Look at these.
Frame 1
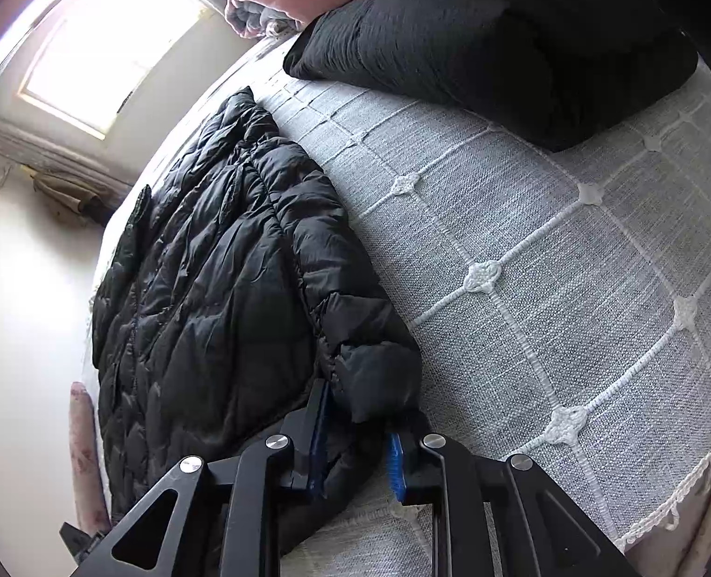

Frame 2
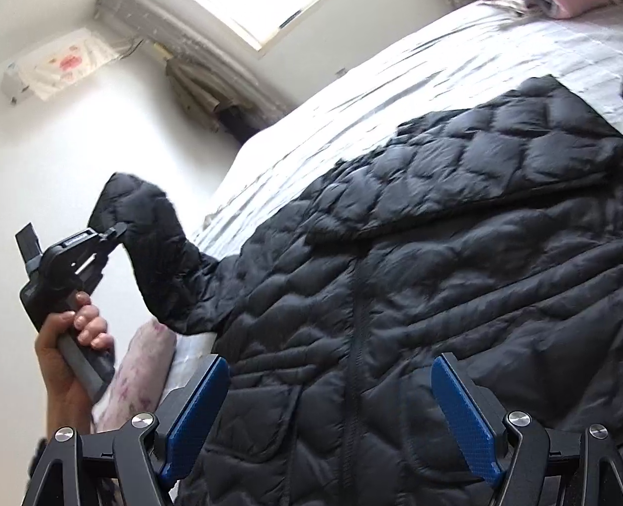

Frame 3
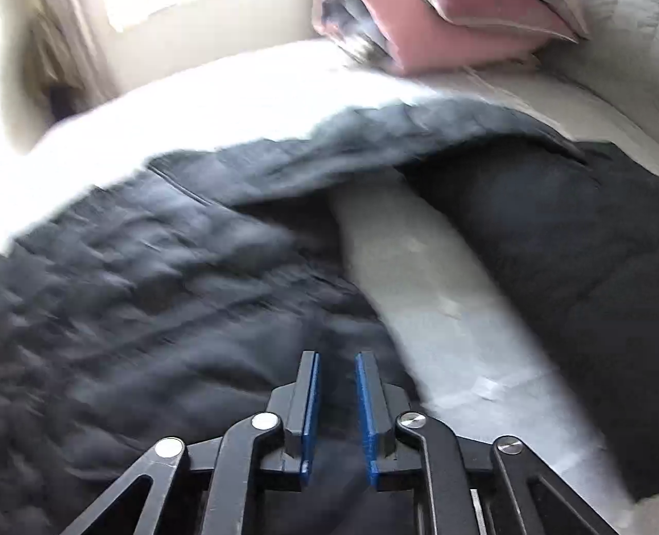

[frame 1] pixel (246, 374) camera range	13.9 cm.
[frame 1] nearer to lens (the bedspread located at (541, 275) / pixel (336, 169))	The bedspread located at (541, 275).
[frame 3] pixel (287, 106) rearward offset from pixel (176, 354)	37.2 cm.
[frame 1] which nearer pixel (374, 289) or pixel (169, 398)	Pixel (374, 289).
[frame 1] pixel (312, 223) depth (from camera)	14.1 cm.
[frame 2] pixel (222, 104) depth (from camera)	203.2 cm.
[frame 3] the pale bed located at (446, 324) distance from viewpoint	22.1 cm.
